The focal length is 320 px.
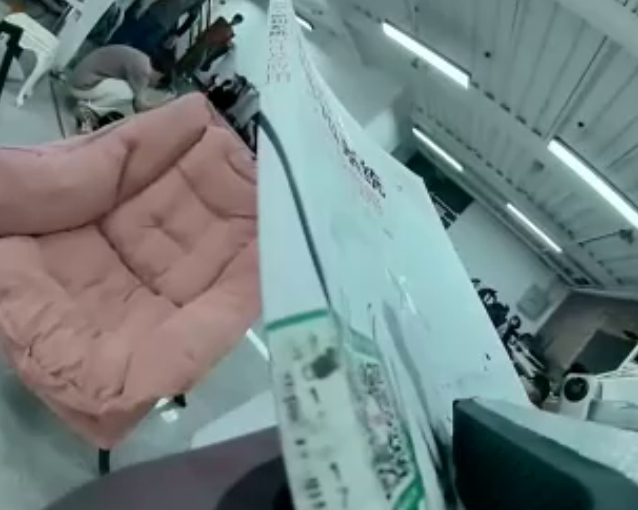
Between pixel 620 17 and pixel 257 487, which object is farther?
pixel 620 17

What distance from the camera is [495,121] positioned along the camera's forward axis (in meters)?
3.293

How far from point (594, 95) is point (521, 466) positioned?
9.638 feet

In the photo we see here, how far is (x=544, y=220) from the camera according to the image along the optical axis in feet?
13.159

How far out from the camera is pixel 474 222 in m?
4.345

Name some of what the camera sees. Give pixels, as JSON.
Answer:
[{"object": "book", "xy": [359, 325]}]

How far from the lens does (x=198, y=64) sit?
4.911m

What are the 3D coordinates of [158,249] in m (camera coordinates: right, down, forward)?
(-0.441, -0.012, 0.890)

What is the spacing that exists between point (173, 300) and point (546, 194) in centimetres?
462.9

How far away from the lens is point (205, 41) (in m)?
4.615

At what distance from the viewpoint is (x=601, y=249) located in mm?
3387

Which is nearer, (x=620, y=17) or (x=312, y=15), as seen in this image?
(x=620, y=17)

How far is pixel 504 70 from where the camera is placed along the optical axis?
8.112 feet

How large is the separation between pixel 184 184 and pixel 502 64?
3024 millimetres

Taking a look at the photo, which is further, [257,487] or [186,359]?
[186,359]

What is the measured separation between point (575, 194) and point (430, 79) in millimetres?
2477

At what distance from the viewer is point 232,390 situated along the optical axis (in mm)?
1193

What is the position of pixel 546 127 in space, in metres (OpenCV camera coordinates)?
(2.283, -1.367, 2.587)
